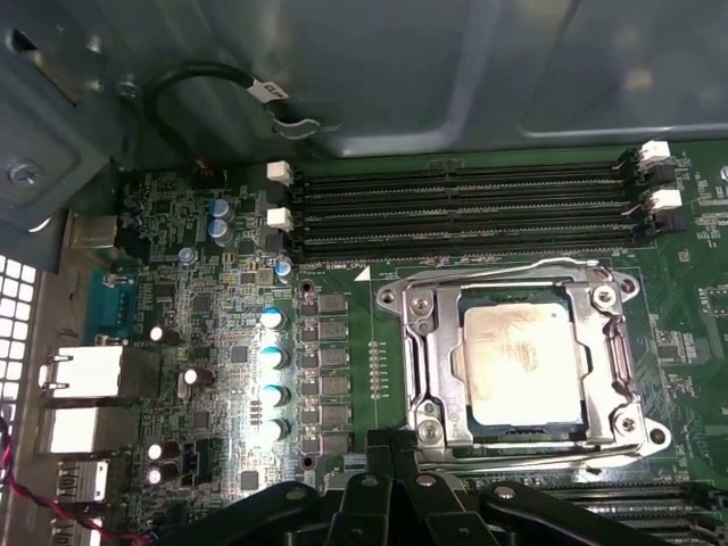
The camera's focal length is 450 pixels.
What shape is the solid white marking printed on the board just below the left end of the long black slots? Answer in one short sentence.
It is a triangle.

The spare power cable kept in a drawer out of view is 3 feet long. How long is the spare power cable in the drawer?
3 feet

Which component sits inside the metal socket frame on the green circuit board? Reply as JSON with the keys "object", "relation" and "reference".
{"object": "processor", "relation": "in", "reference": "metal socket frame"}

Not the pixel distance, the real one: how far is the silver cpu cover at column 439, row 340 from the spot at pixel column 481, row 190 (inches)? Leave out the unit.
2.6

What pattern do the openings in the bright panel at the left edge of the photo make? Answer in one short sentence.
They form a regular grid of holes.

